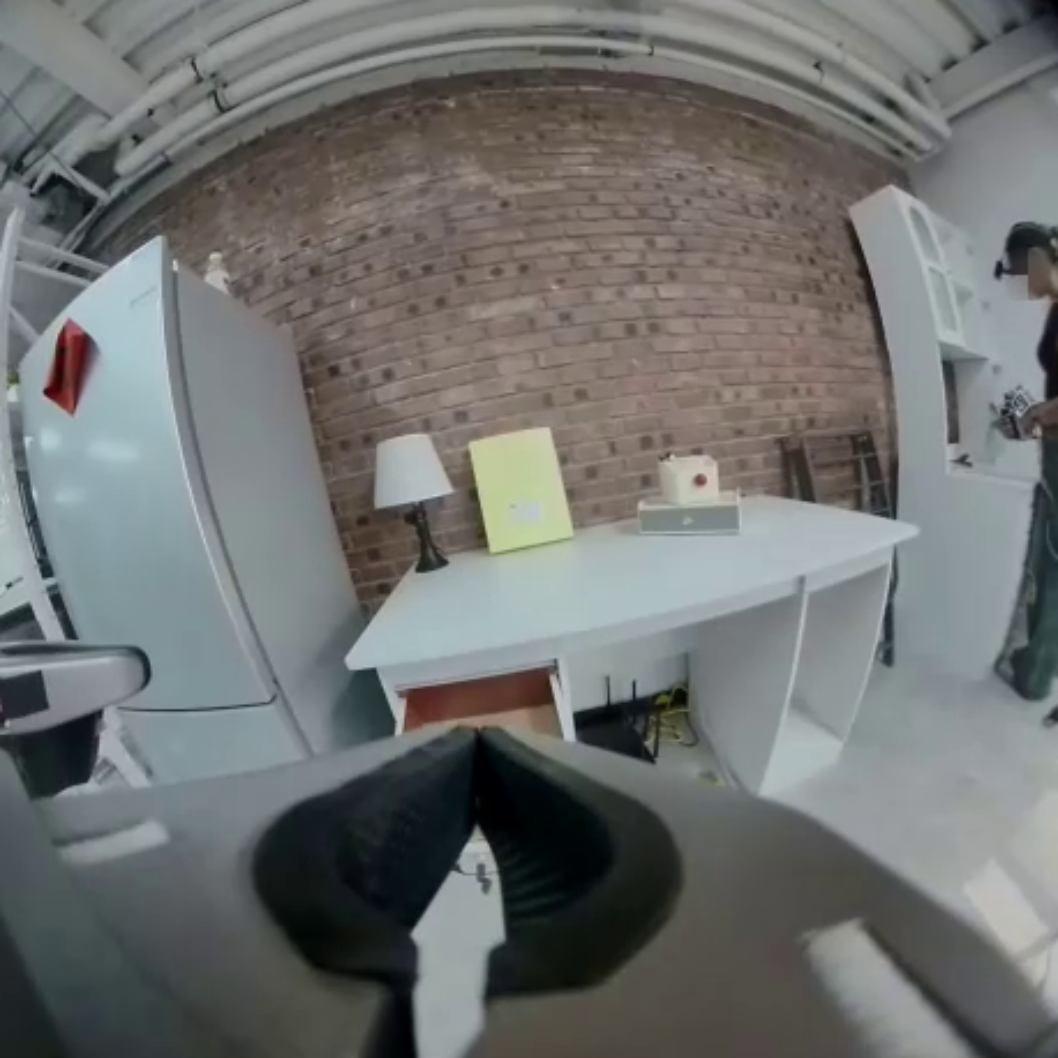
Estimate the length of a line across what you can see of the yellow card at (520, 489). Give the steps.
Real size ≈ 24.1 cm
Edges: (479, 498), (562, 480)
Size in the image = √((562 − 479)² + (498 − 480)²) = 85 px
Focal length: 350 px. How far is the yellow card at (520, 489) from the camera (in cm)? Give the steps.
Depth = focal length × real size / size in the image = 350 × 24.1 / 85 = 99.2 cm
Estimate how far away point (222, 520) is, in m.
0.51
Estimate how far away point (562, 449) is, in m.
1.02
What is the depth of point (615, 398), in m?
0.98
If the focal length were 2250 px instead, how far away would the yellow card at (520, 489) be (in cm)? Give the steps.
Depth = focal length × real size / size in the image = 2250 × 24.1 / 85 = 637.9 cm
